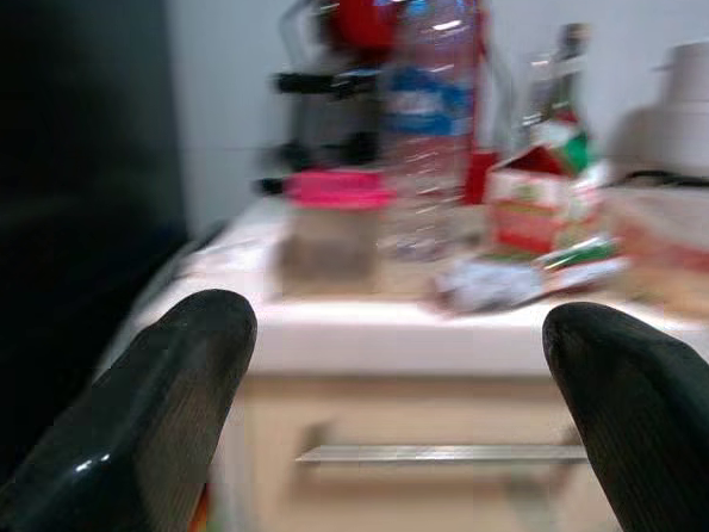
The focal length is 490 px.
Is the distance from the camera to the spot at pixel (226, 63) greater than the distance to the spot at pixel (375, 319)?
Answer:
Yes.
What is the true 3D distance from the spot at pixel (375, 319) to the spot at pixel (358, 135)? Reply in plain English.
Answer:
Just about 52.3 cm.
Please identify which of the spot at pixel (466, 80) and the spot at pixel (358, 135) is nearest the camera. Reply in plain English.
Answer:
The spot at pixel (466, 80) is closer to the camera.
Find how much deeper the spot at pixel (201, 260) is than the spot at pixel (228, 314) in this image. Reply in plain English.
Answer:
Something like 29.2 cm.
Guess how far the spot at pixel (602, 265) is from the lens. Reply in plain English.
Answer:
31.6 cm or so.
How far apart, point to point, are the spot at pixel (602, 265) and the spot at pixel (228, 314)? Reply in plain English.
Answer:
Around 29.3 cm.
